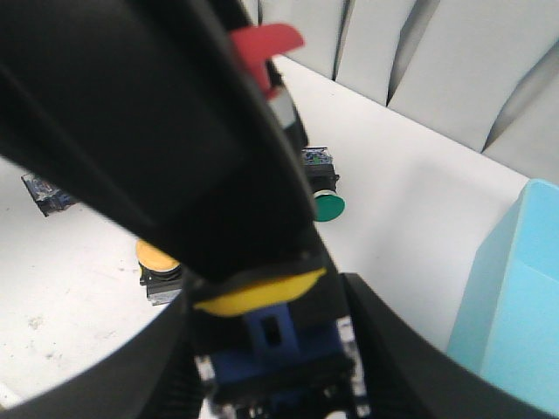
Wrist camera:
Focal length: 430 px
Ranking the surface at (22, 225) and the surface at (152, 111) by depth, the farther comes out as the surface at (22, 225).
The distance from the surface at (22, 225) to the surface at (276, 244) is 39.3 cm.
In this image, the depth of the surface at (174, 206) is roughly 6.2 cm.
The camera sees the surface at (417, 16) at a depth of 45.0 cm.
Between the surface at (59, 219) and the surface at (276, 244), the more distant from the lens is the surface at (59, 219).
The estimated distance from the surface at (59, 219) to the surface at (424, 312) is 35.0 cm.
The estimated depth of the surface at (424, 312) from the camera is 40.1 cm.
